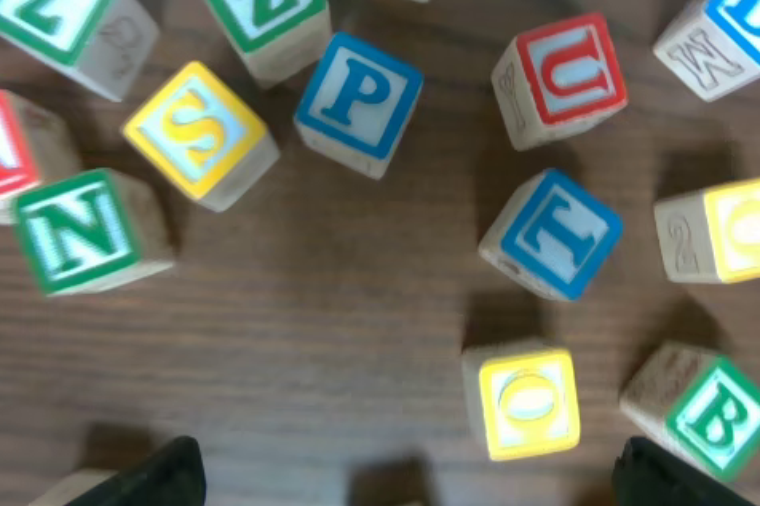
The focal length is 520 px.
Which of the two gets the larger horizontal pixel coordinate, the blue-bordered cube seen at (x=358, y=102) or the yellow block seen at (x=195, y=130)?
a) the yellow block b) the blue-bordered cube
b)
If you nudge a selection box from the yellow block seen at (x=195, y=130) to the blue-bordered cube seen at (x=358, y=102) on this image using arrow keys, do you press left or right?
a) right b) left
a)
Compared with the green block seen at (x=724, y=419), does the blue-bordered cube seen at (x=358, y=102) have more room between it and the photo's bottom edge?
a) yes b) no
a)
